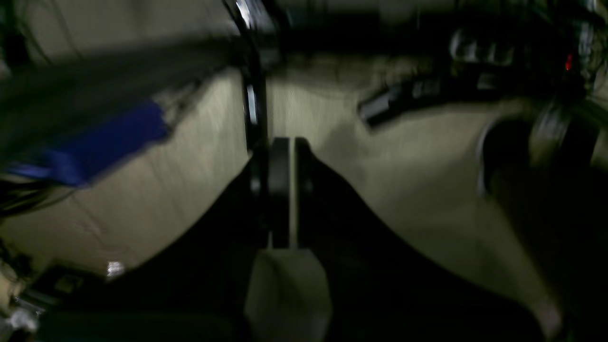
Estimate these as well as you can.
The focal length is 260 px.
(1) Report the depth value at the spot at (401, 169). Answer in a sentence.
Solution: It's roughly 70.7 cm from the lens.
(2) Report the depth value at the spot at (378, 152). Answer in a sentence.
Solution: It's roughly 69.1 cm from the lens.
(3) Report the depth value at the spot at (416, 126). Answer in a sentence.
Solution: It's roughly 64.0 cm from the lens.
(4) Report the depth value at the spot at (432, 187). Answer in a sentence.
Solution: It's roughly 71.9 cm from the lens.
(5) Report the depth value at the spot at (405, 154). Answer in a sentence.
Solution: It's roughly 68.1 cm from the lens.
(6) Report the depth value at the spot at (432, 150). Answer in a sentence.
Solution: It's roughly 66.5 cm from the lens.
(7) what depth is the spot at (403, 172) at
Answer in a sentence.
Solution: Its depth is about 71.1 cm.
